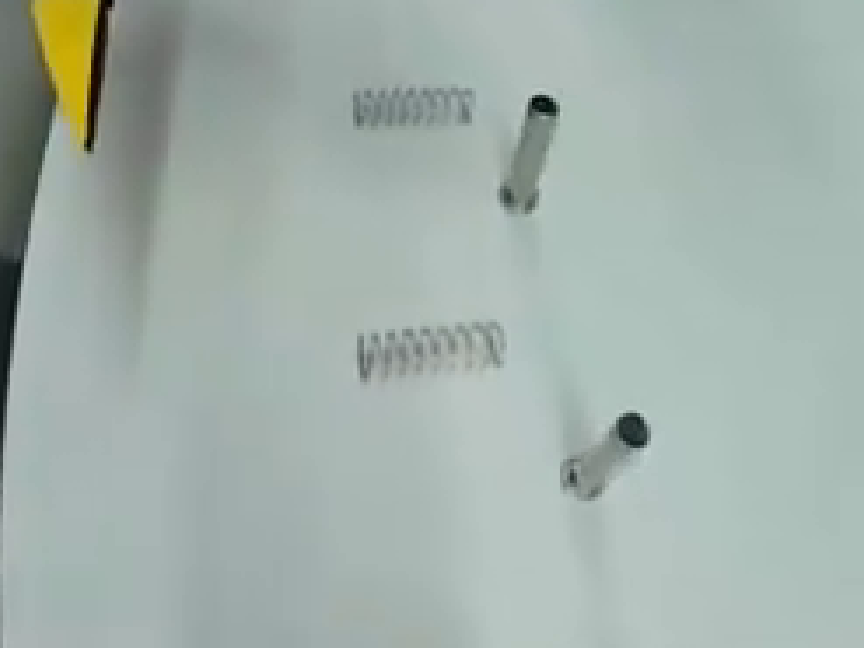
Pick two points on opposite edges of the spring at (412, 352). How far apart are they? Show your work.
Physical size ≈ 5.6 cm
Edges: (356, 359), (506, 341)
Apparent size = √((506 - 356)² + (359 - 341)²) = 151 px
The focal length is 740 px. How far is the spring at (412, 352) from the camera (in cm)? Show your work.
Depth = focal length · physical size / apparent size = 740 · 5.6 / 151 = 27.4 cm
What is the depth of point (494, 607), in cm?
24.1
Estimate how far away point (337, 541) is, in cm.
24.6
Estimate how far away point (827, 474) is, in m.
0.264
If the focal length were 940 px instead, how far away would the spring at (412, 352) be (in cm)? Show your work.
Depth = focal length · physical size / apparent size = 940 · 5.6 / 151 = 34.9 cm
